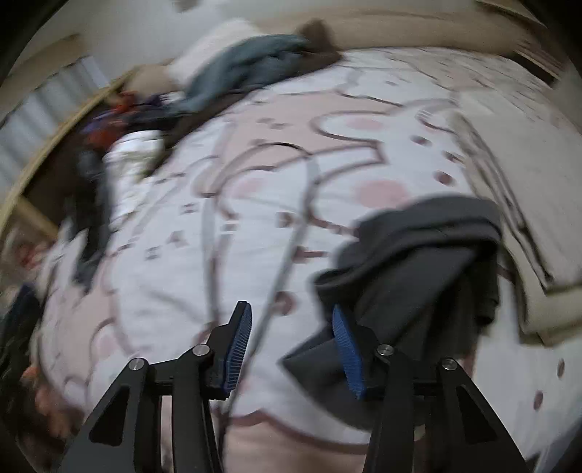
The distance between the lens and pixel 291,245 is 232 mm.
The distance between the lens and pixel 256,134 is 382 mm.
From pixel 316,196 to pixel 345,103 it is 259 mm.
Pixel 345,103 sits 365 mm from the camera.
The straight-line distance between pixel 291,245 and pixel 256,134 is 270 mm.
Measured point to point, pixel 180,128 and pixel 302,155 are 412 mm apart.
Measured from the camera, the farther of pixel 316,196 and pixel 211,209 is pixel 211,209.
